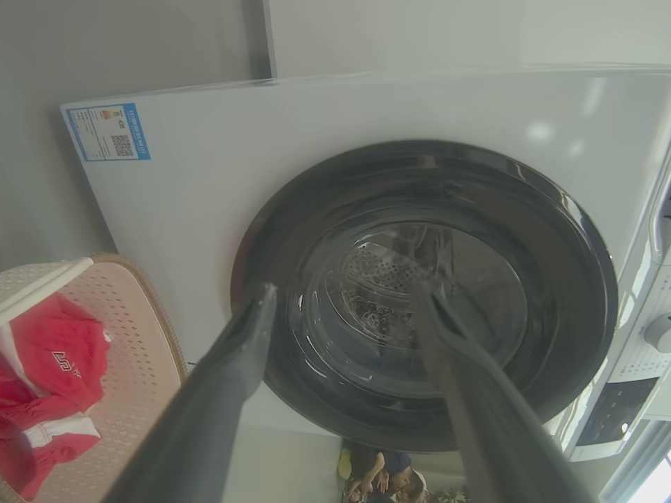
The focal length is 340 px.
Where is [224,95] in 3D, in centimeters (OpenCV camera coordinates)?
(-12.2, -17.4, 39.2)

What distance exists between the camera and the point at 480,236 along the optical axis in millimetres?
393

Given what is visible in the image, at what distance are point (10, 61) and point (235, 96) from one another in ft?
0.951

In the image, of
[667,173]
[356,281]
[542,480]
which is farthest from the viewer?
[356,281]

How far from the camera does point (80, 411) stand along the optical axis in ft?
1.312

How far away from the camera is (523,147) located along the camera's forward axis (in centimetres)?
33.8

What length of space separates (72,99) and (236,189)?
29.3cm

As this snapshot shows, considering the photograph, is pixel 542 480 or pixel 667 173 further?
pixel 667 173

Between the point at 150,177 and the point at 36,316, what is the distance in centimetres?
21.8

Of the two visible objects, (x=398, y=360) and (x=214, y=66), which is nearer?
(x=398, y=360)

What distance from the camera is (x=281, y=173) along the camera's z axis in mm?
414

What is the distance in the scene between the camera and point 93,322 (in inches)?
18.26

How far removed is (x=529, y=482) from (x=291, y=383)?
50.1cm

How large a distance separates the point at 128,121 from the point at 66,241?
0.202 m

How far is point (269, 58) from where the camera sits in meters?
1.045

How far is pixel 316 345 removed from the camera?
511 millimetres

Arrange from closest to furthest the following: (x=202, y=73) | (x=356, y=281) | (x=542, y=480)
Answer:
(x=542, y=480) < (x=356, y=281) < (x=202, y=73)

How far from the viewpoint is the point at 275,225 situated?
0.419 metres

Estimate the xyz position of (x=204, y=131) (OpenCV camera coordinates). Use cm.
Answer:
(-15.4, -14.2, 41.8)

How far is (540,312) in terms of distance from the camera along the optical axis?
0.407 m

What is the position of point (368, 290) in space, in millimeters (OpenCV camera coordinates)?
(49, 57, 494)

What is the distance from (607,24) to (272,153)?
3.058ft

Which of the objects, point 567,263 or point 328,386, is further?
point 328,386
